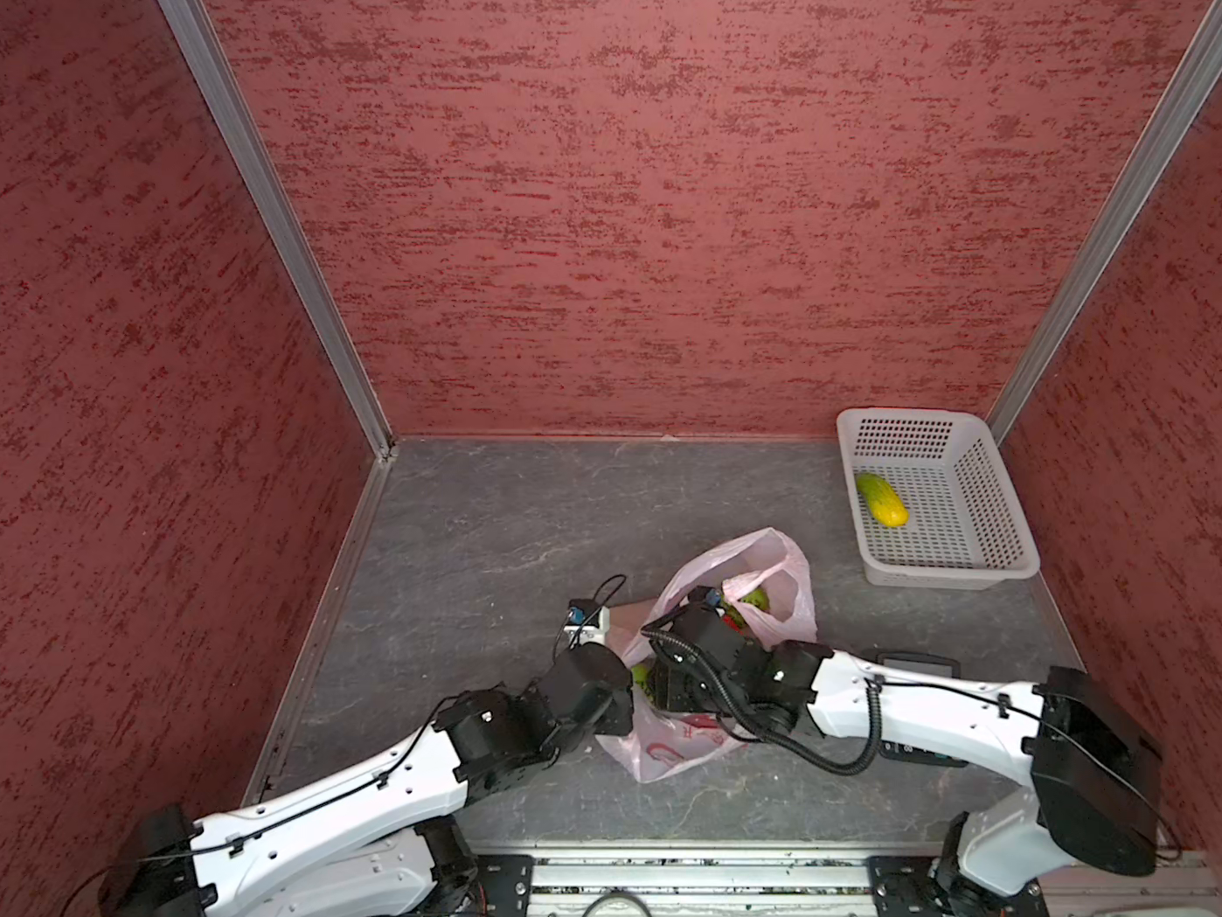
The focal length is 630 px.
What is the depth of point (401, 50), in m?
0.767
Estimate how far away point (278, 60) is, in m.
0.782
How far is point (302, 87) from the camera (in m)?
0.805
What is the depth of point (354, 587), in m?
1.031
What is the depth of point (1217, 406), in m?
0.766
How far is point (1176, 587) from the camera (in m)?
0.827
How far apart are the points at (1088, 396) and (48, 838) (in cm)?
139.3
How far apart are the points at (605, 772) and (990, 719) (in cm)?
52.5
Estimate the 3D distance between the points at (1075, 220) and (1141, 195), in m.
0.079
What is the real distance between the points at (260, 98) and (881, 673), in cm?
100.5
